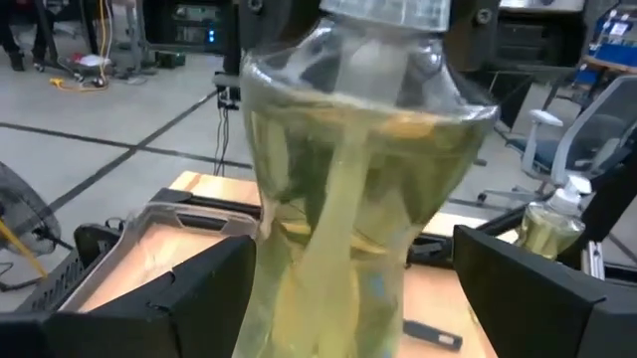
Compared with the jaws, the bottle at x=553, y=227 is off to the right.
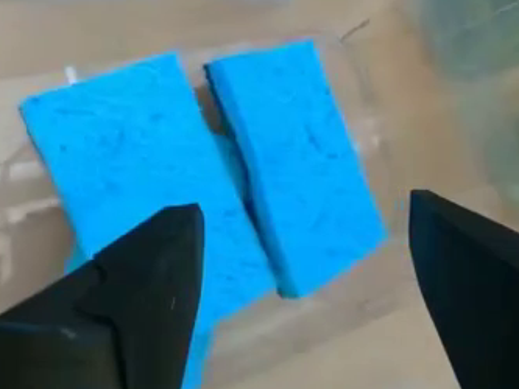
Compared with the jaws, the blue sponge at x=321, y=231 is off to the right.
